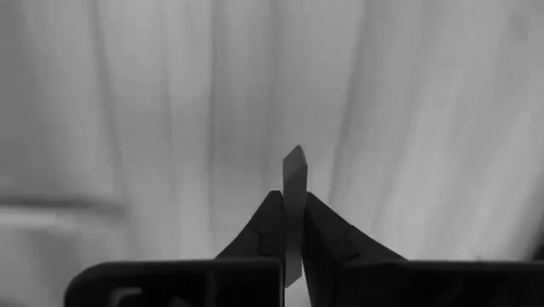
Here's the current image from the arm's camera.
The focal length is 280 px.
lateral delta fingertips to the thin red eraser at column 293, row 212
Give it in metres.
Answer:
Compared with the fingertips, the thin red eraser at column 293, row 212 sits off to the side by 0.003m left.
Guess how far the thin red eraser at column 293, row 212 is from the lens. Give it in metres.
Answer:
The scene depth at the thin red eraser at column 293, row 212 is 0.092m.
